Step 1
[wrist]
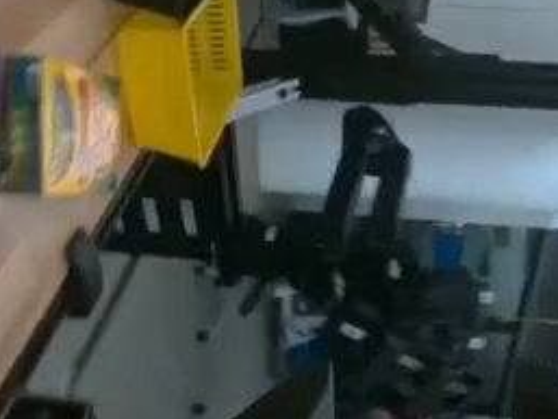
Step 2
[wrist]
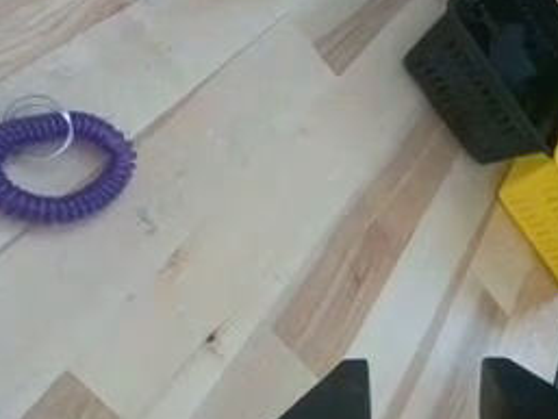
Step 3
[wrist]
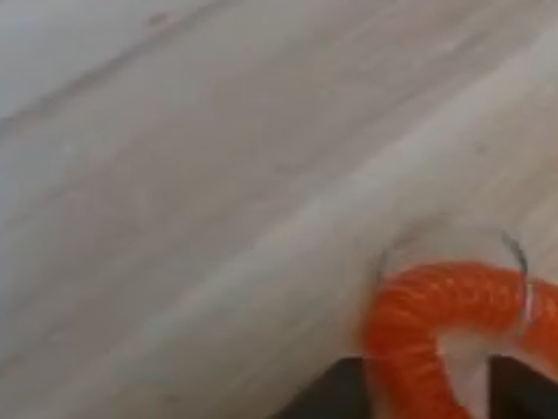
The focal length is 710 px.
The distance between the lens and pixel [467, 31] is 0.120 meters.
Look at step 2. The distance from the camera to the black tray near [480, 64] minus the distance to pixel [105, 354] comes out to 0.150 meters.
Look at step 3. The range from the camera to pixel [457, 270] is 0.106 meters.
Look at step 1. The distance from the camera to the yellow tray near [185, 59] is 0.515 meters.
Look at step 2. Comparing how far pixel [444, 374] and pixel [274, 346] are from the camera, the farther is pixel [444, 374].
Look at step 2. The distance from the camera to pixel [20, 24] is 0.287 meters.
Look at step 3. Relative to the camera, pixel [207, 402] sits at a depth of 0.096 meters.
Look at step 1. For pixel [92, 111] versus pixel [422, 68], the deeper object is pixel [422, 68].
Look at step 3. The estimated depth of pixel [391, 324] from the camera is 0.101 meters.
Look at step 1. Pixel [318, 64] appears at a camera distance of 0.691 meters.
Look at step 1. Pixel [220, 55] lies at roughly 0.663 meters from the camera.
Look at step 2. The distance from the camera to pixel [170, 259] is 0.287 meters.
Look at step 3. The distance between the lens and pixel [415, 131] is 0.113 meters.
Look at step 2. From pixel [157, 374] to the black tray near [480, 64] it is 0.260 meters.
